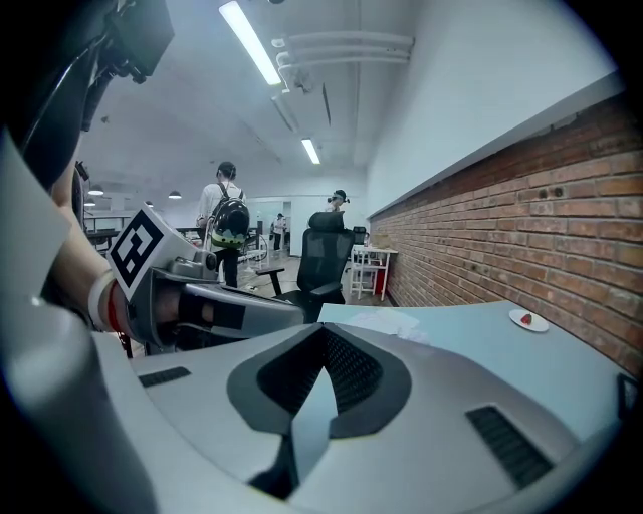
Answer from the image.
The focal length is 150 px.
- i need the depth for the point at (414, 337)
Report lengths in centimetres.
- 22.4 centimetres
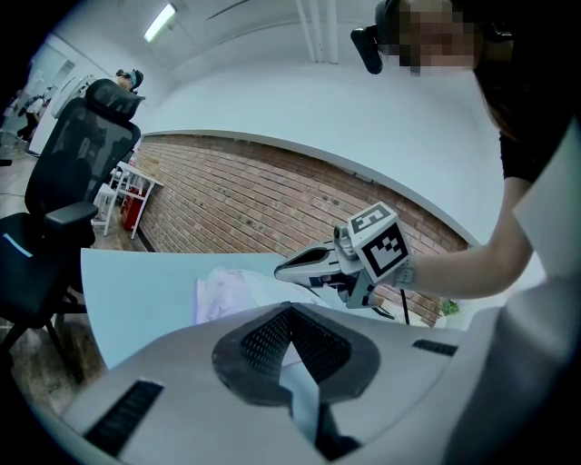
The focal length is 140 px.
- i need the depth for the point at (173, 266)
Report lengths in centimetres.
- 19.0 centimetres
